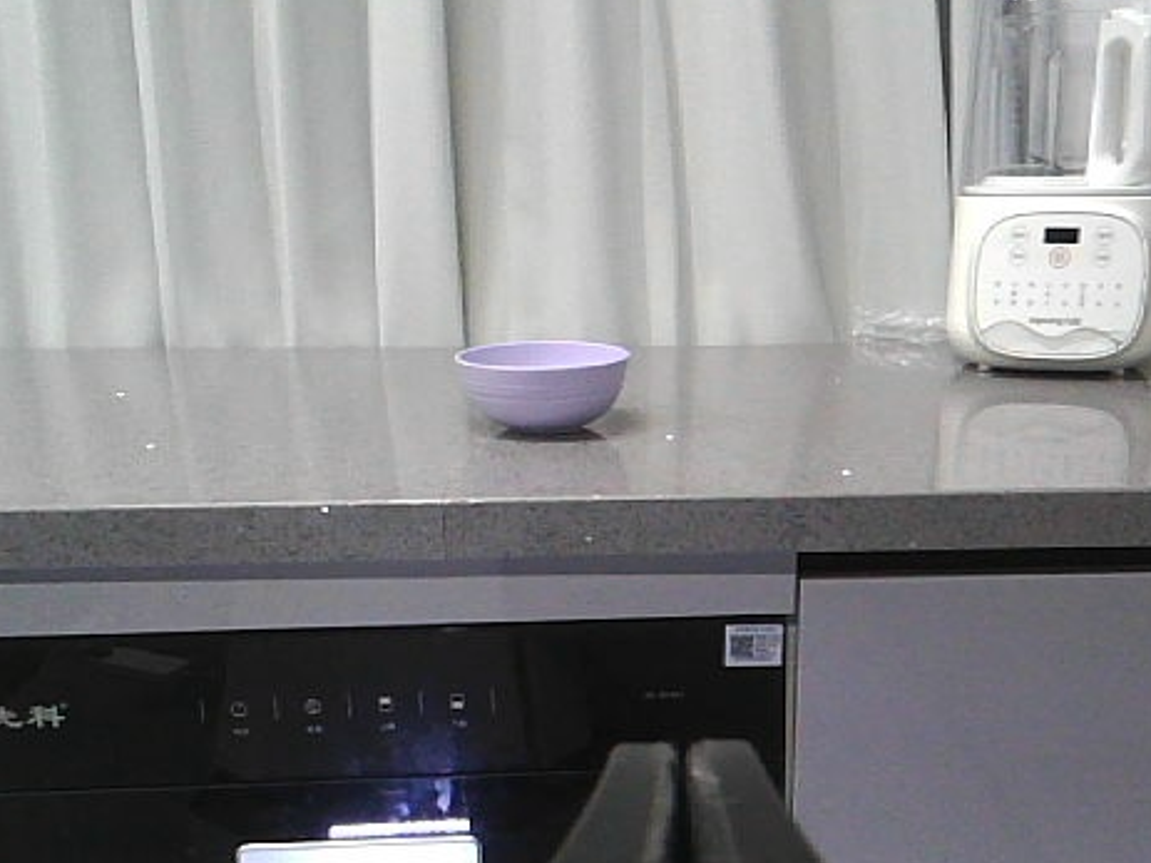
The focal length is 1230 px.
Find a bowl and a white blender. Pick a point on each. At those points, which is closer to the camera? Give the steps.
Bowl: pixel (523, 384), depth ≈ 89.5 cm
White blender: pixel (1065, 230), depth ≈ 111.0 cm
Comparison: 89.5 < 111.0
Answer: bowl
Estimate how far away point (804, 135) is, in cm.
134.4
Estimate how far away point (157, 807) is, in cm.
83.8
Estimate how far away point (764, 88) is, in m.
1.314
